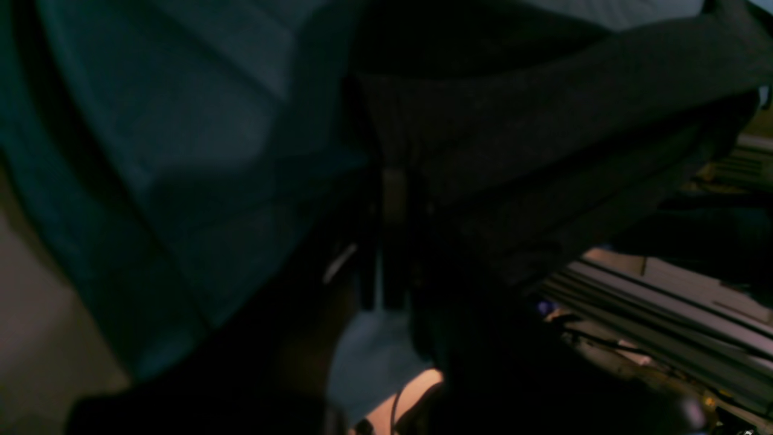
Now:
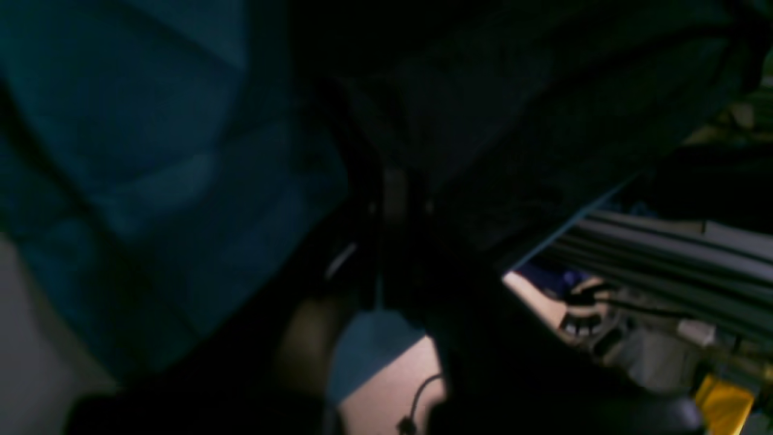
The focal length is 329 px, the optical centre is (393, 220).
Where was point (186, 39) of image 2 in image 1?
[274, 103]
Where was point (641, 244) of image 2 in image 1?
[615, 287]
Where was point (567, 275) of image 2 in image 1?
[542, 305]
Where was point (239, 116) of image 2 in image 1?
[307, 173]
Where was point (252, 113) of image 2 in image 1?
[319, 170]
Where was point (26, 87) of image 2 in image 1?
[123, 141]
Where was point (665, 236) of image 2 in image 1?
[635, 282]
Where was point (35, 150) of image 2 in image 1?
[122, 200]
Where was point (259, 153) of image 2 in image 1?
[319, 206]
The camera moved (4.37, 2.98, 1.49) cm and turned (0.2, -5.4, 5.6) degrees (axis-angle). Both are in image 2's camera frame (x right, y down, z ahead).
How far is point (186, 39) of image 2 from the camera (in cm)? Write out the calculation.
Match in image 1: (274, 103)
Lens distortion: small
Without the rotation = (274, 103) rotated by (-0.2, 5.4, -5.6) degrees = (298, 118)
Disparity in x = 298 − 186 = 112 px
Pixels from centre = 298 − 393 = -95 px
Depth = (focal length × move right − pixels from centre × move ahead) ÷ disparity = (329 × 4.37 − (-95) × 1.49) ÷ 112 = (1437.73 − (-141.55)) ÷ 112 = 1579.28 ÷ 112 = 14.1 cm
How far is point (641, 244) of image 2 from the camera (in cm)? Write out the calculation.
Match in image 1: (615, 287)
Lens distortion: small
Without the rotation = (615, 287) rotated by (-0.2, 5.4, -5.6) degrees = (670, 268)
Disparity in x = 670 − 641 = 29 px
Pixels from centre = 670 − 393 = 277 px
Depth = (focal length × move right − pixels from centre × move ahead) ÷ disparity = (329 × 4.37 − 277 × 1.49) ÷ 29 = (1437.73 − 412.73) ÷ 29 = 1025 ÷ 29 = 35.3 cm
